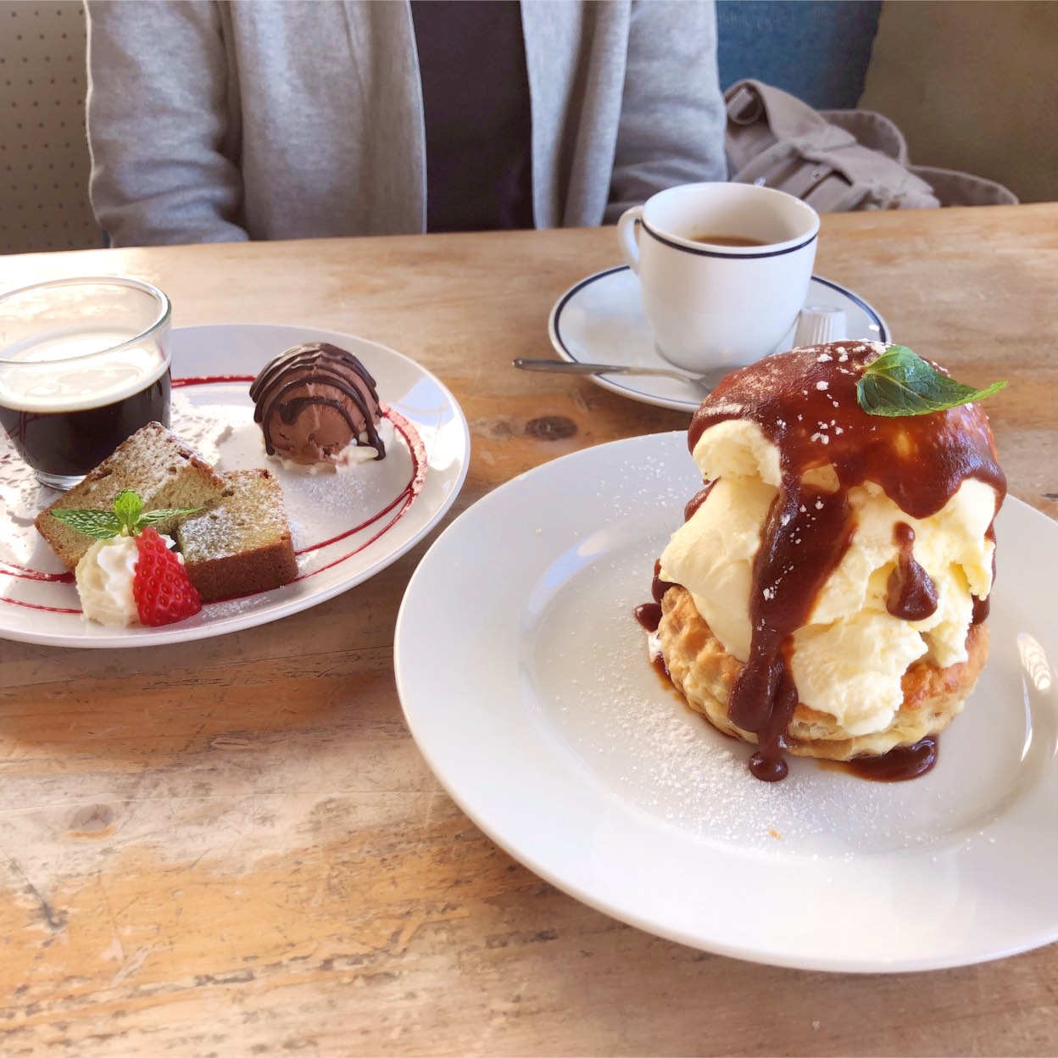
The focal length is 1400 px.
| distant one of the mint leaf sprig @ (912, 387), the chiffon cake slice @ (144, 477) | The chiffon cake slice |
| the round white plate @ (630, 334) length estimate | 15.0 cm |
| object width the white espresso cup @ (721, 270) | 7.9 cm |
